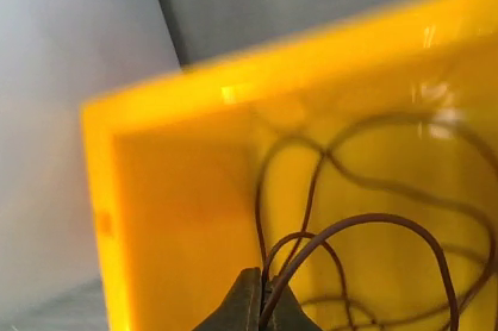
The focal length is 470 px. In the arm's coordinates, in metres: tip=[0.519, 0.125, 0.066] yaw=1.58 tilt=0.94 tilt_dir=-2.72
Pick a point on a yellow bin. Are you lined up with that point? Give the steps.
Yellow bin: at (481, 55)
Where the gripper would land, going straight down: (308, 271)
Error right in the picture: about 0.066 m
Error up in the picture: about 0.054 m
Picture right, in the arm's axes = (cos(yaw), sin(yaw)) = (cos(1.58), sin(1.58)) = (-0.009, 1.000)
Picture up, in the arm's axes = (-sin(yaw), cos(yaw)) = (-1.000, -0.009)
Move = error right * picture right + error up * picture up = 0.066 * (-0.009, 1.000) + 0.054 * (-1.000, -0.009) = (-0.055, 0.066) m
Goal = tip + move = (0.519, 0.125) + (-0.055, 0.066) = (0.464, 0.191) m
Length of the move = sqrt((-0.055)^2 + 0.066^2) = 0.086 m
Lined up (within 0.02 m)? 0.086 >= 0.02, so no
